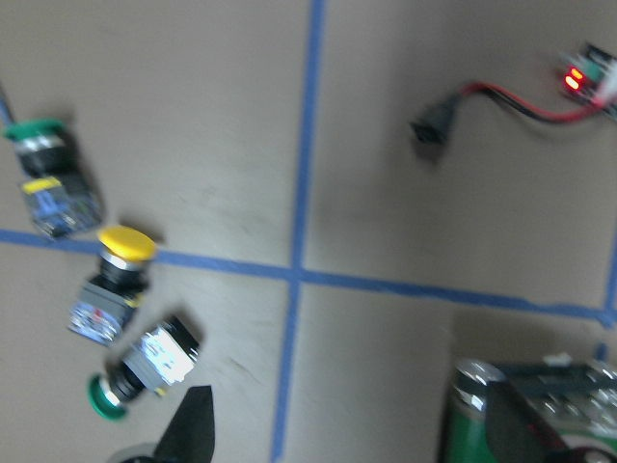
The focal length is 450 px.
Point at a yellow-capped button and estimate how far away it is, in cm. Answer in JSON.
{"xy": [125, 241], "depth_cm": 30.7}
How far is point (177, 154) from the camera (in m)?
0.325
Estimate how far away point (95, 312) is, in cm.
31.3
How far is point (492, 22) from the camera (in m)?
0.310
